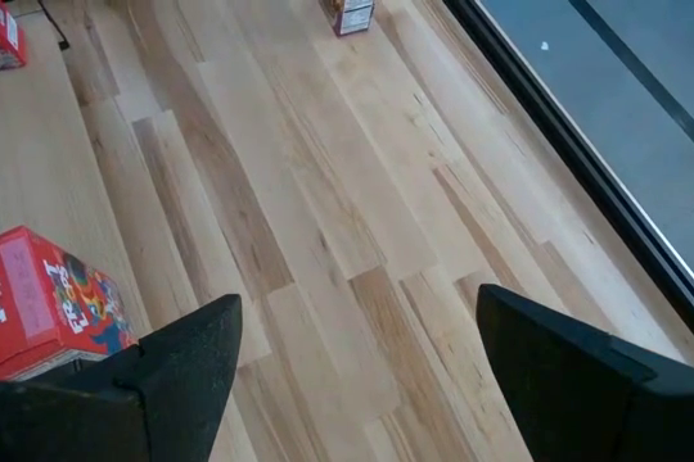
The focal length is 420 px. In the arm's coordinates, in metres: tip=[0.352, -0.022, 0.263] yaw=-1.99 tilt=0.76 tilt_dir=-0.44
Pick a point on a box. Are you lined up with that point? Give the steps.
Box: pixel (35, 302)
Spot straight below the gripper: (328, 374)
Gap right in the image ≈ -0.153 m
Gap up in the image ≈ 0.022 m
Image right, in the arm's axes = (cos(yaw), sin(yaw)) = (cos(-1.99), sin(-1.99)) = (-0.407, -0.913)
Image up, in the arm's axes = (-sin(yaw), cos(yaw)) = (0.913, -0.407)
Move = gap right × image right + gap up × image up = -0.153 × (-0.407, -0.913) + 0.022 × (0.913, -0.407) = (0.082, 0.131) m
Goal = tip + move = (0.352, -0.022) + (0.082, 0.131) = (0.434, 0.109) m
Length of the move = √(0.082² + 0.131²) = 0.155 m
Lined up (within 0.02 m)? 0.155 ≥ 0.02, so no
